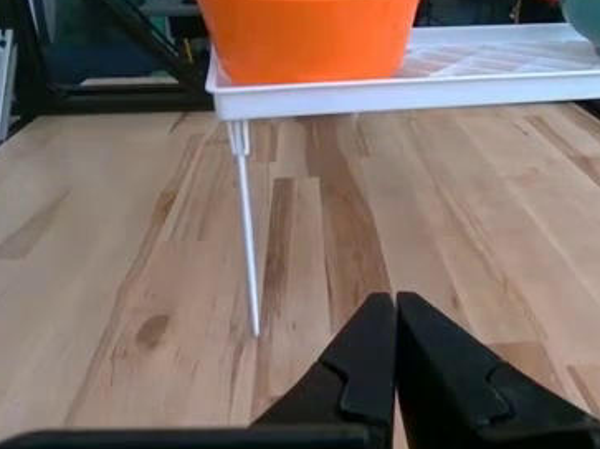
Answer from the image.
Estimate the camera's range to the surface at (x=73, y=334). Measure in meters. 0.344 meters.
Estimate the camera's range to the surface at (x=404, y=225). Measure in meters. 0.442 meters.
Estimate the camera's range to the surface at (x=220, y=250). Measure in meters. 0.423 meters.
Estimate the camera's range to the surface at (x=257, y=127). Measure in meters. 0.664 meters.
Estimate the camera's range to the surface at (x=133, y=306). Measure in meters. 0.366 meters.
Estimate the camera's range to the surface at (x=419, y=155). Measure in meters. 0.567 meters.
